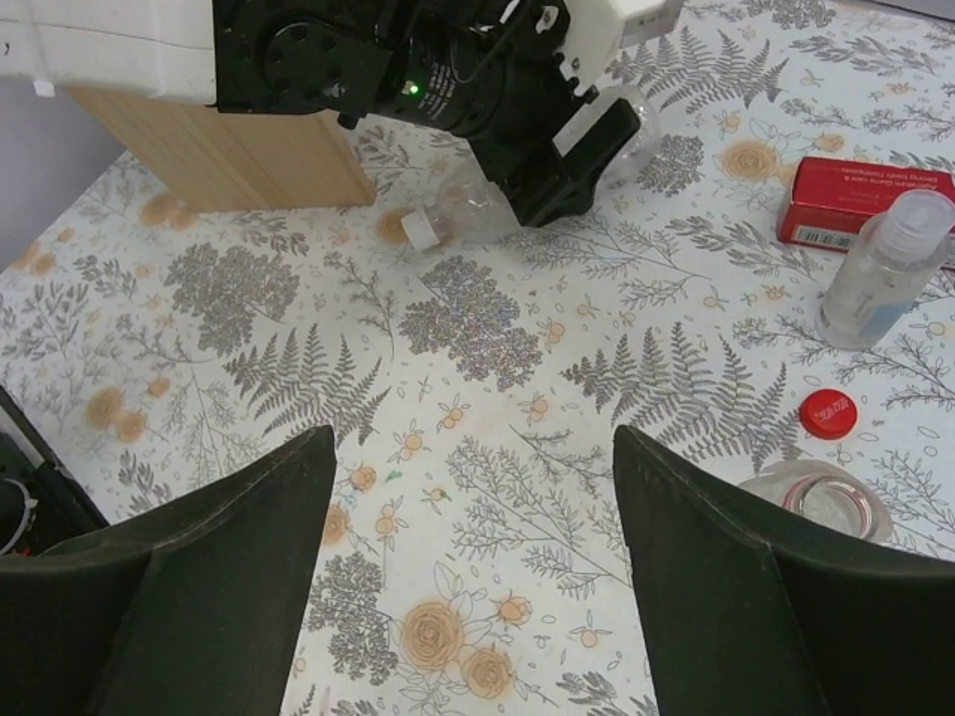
Prompt: Reading the scene left to right like a line of text, which comes first, the red cap @ (827, 413) or the bottle cap @ (420, 230)? Answer in JSON.
Response: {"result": "the bottle cap"}

Prompt: From the camera's view, to catch the bottle cap @ (420, 230) before it topples sideways into the red cap @ (827, 413), put the support on its right or left side? Answer in JSON.
Response: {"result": "right"}

